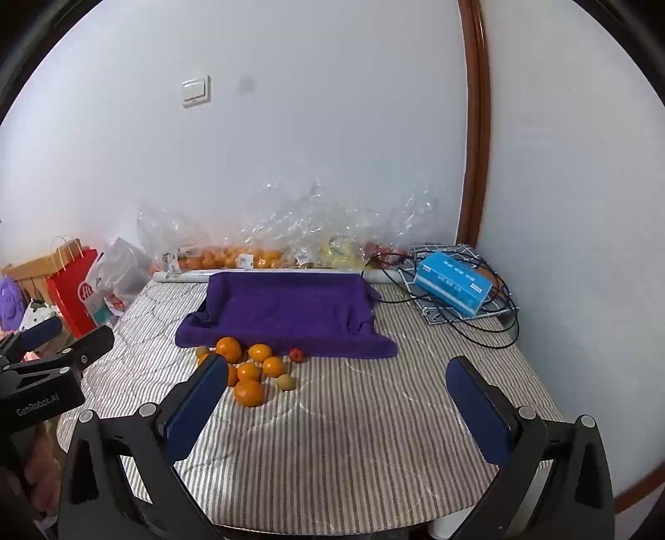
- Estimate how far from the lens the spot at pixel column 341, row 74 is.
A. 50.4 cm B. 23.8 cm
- A
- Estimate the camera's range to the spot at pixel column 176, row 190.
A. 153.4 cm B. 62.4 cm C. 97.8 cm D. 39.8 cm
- B
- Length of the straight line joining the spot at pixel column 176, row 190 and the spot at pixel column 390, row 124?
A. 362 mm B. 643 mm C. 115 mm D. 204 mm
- B
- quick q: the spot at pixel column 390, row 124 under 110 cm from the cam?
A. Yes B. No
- A
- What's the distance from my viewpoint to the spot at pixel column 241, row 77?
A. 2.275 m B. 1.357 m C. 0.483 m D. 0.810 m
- C
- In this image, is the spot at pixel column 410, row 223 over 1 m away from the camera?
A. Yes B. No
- B
